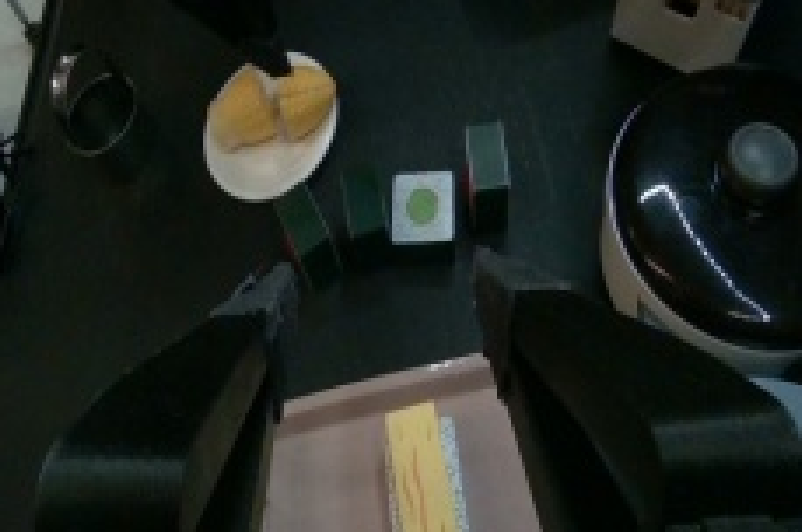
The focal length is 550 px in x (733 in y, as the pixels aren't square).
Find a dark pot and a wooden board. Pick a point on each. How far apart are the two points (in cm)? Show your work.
Dark pot: at (733, 197), depth: about 23.9 cm
Wooden board: at (418, 488), depth: about 25.3 cm
Gap across the image: about 17.0 cm
Depth gap = 25.3 - 23.9 = 1.4 cm
Straight-line distance = sqrt(gap across the image^2 + depth gap^2) = sqrt(17.0^2 + 1.4^2) = 17.1 cm
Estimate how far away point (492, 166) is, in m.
0.32
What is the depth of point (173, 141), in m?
0.42
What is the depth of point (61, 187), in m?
0.42
